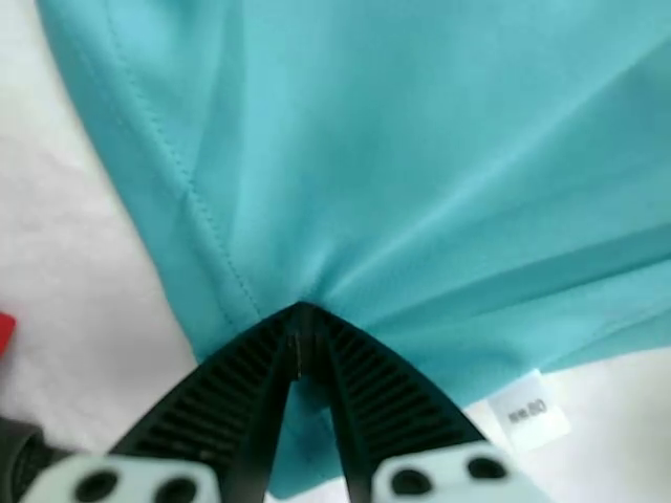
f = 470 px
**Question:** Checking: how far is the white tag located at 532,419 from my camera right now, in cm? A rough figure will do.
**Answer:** It's 13 cm away.

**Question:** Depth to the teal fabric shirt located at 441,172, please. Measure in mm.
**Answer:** 110 mm or so.

